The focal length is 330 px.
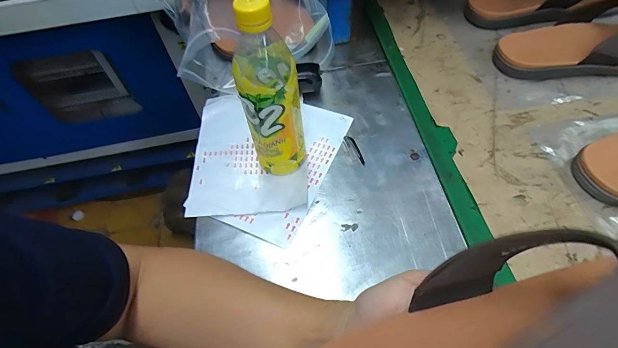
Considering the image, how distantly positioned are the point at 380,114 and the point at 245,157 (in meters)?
0.20

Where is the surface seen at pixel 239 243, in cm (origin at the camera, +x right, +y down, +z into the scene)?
(-7.9, 7.9, 37.9)

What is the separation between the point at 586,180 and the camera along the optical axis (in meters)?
0.39

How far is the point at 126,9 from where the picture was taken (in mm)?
688

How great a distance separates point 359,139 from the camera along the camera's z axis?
0.45 meters

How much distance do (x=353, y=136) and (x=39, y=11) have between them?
0.73 meters

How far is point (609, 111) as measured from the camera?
452mm

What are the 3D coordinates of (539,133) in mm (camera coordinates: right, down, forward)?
(302, -53, 438)

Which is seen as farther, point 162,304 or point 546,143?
point 546,143

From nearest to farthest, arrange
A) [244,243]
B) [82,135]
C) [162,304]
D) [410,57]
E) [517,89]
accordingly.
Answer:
[162,304] → [244,243] → [517,89] → [410,57] → [82,135]

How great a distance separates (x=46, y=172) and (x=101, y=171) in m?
0.18

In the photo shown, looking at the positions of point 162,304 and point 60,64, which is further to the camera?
point 60,64

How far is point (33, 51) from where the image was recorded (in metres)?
0.83

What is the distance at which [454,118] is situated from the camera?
457 millimetres

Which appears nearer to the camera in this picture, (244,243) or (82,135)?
(244,243)

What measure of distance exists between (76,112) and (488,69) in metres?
1.26

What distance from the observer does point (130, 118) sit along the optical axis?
1122mm

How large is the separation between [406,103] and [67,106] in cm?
117.2

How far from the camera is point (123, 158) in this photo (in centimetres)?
123.0

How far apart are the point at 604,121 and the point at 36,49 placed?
1180 mm

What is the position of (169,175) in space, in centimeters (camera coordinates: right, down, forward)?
(-56.1, 0.4, 132.2)

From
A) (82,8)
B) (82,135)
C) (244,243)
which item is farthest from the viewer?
(82,135)

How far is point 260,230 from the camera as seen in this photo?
15.17 inches
